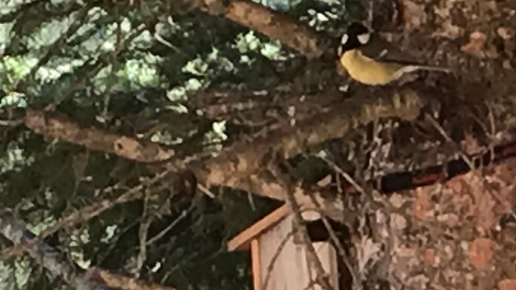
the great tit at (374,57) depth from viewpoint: 1.999 metres
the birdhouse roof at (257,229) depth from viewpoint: 2.621 metres
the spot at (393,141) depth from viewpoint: 2.083 metres
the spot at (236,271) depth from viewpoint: 2.982 metres
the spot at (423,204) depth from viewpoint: 2.059 metres
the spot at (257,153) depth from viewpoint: 2.009 metres
